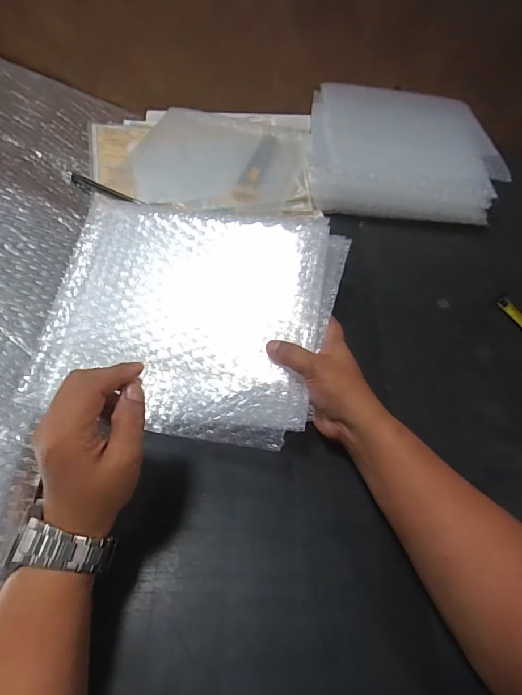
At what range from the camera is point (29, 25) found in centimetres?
64.4

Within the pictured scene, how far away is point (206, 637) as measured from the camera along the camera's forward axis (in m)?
0.303

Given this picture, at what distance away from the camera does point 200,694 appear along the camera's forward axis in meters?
0.284

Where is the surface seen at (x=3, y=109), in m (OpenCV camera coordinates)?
(-0.364, -0.337, 0.586)

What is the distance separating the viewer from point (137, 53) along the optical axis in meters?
0.664

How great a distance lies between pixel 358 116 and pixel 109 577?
2.035ft

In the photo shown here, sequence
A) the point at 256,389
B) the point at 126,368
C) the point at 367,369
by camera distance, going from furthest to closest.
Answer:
the point at 367,369 → the point at 256,389 → the point at 126,368

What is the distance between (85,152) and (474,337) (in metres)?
0.599

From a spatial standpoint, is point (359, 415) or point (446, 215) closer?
point (359, 415)

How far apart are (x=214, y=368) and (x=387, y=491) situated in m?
0.186

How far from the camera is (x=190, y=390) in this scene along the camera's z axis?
1.273ft

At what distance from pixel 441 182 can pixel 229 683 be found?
1.921 ft

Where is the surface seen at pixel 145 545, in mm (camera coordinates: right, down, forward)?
(-93, 160, 334)

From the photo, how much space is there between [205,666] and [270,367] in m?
0.233

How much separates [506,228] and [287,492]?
3.220ft

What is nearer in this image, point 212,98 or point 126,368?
point 126,368

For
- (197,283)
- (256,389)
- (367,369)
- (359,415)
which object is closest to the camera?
(359,415)

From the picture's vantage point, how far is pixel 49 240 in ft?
1.621

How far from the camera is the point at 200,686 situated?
0.287 m

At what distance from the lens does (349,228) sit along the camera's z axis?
0.601 metres

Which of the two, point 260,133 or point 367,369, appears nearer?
point 367,369

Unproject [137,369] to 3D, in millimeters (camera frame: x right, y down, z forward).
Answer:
(-83, 15, 279)

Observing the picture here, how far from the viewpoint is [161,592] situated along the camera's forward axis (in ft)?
1.036
